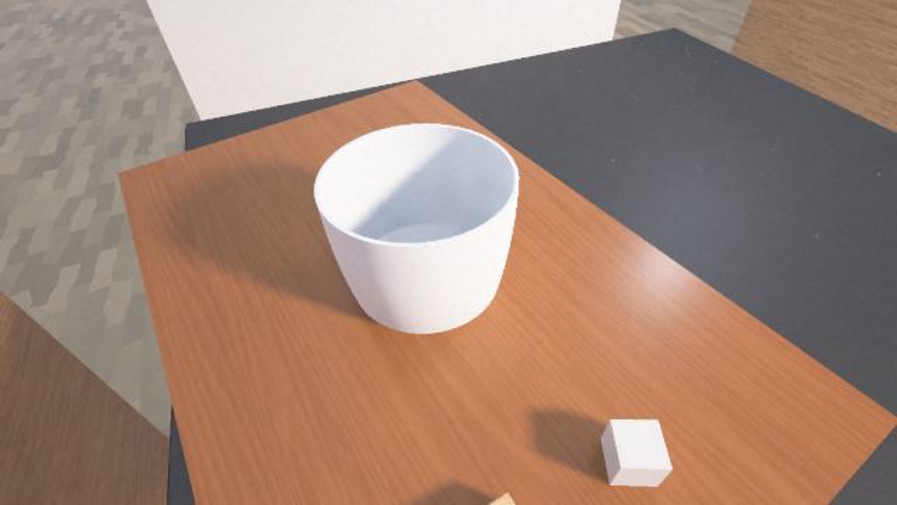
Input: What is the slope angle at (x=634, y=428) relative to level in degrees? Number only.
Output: 0
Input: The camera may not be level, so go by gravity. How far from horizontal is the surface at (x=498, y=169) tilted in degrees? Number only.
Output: 89
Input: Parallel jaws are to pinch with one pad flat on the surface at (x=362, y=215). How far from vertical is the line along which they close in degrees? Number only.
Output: 84
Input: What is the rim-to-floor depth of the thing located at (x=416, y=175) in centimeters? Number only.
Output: 9.4
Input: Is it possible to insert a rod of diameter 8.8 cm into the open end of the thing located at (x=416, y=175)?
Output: yes
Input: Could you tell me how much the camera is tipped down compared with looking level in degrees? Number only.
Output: 45
